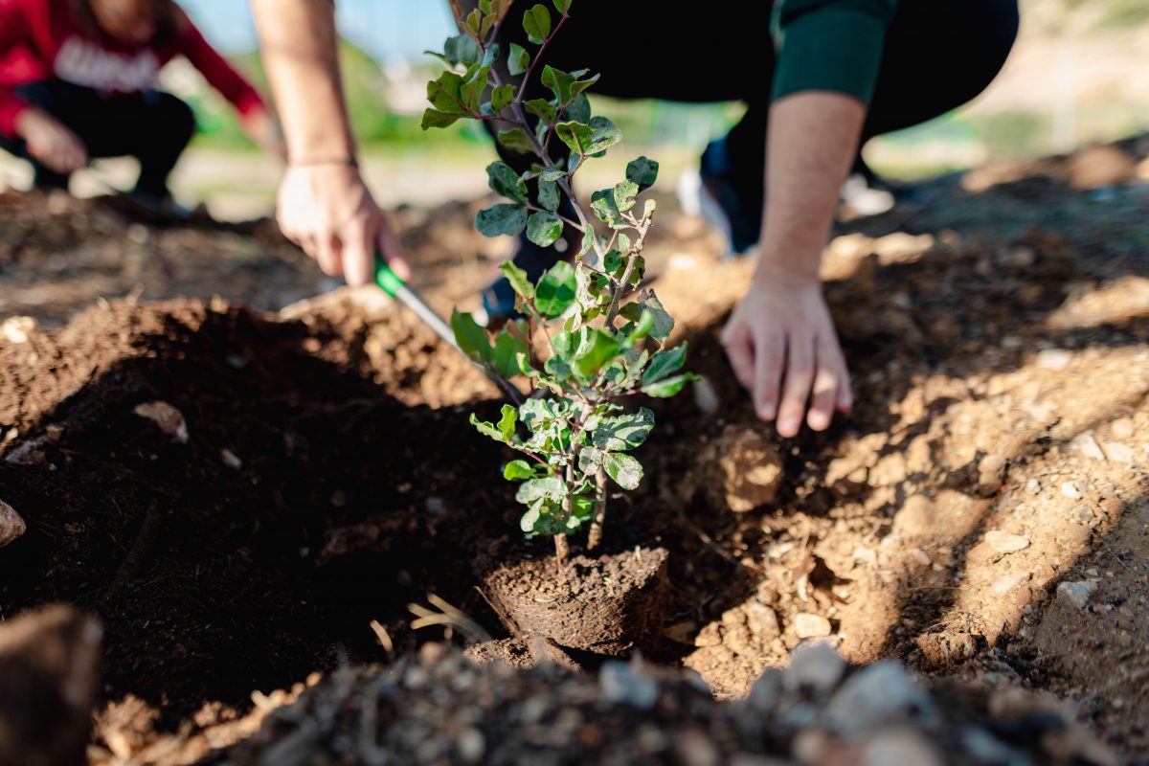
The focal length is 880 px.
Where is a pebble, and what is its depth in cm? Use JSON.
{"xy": [878, 700], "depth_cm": 42.7}
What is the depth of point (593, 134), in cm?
57.4
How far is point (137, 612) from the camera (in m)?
0.615
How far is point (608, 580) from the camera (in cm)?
64.1
